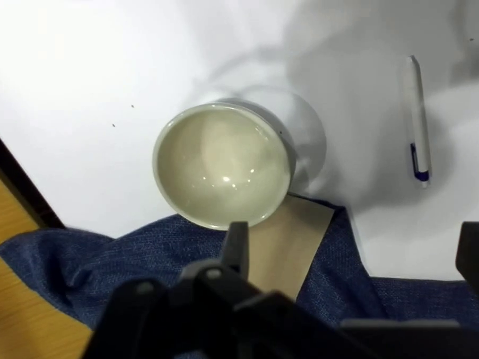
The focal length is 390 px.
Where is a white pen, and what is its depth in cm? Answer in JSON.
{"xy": [418, 122], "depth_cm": 39.6}
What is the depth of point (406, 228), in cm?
46.4
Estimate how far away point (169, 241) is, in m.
0.447
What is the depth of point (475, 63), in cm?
37.2
